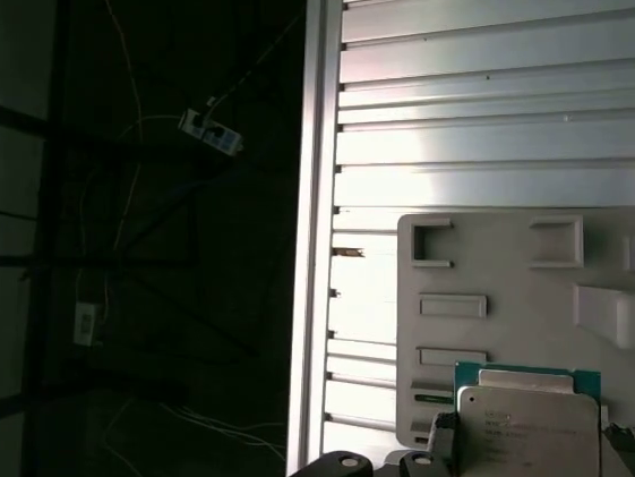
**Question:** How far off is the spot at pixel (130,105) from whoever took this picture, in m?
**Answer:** 1.407 m.

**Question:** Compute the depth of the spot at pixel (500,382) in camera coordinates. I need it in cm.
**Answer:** 16.8 cm.

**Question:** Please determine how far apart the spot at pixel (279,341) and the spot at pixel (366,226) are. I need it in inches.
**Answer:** 35.4 in.

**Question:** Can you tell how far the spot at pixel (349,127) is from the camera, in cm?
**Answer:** 36.9 cm.

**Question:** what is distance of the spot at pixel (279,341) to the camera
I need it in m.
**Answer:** 1.199 m.

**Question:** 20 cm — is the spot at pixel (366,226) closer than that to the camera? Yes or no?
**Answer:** No.

